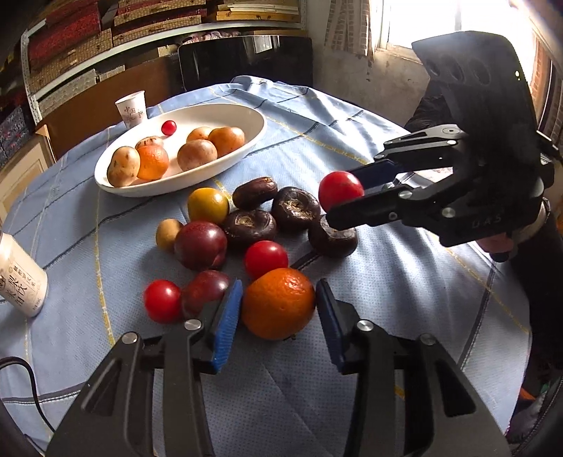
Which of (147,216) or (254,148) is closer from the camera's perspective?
(147,216)

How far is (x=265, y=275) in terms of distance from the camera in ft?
0.390

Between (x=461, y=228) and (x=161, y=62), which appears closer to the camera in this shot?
(x=461, y=228)

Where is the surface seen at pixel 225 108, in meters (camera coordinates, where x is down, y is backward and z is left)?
(-0.216, -0.328, 0.092)

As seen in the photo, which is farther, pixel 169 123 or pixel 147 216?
pixel 169 123

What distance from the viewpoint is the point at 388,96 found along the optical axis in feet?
3.583

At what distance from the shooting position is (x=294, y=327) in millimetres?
106

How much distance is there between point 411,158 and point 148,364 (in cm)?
20.0

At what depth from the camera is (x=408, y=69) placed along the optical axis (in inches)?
33.94

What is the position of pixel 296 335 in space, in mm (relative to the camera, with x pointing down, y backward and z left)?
(68, -129, -12)

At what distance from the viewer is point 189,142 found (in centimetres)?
19.8

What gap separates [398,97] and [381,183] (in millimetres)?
1409

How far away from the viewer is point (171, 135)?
310 millimetres

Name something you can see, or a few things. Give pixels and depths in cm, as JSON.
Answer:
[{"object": "white paper cup", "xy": [131, 109], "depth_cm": 32.7}, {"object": "round orange mandarin", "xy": [278, 303], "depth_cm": 10.4}, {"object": "white oval ceramic dish", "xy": [253, 141], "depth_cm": 22.2}, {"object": "yellow round fruit", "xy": [208, 205], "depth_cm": 16.5}, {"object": "small red cherry tomato", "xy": [169, 127], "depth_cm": 29.6}]

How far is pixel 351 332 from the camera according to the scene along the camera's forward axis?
7.6 centimetres

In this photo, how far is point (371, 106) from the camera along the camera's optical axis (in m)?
1.241

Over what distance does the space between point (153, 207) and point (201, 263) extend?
0.382 feet
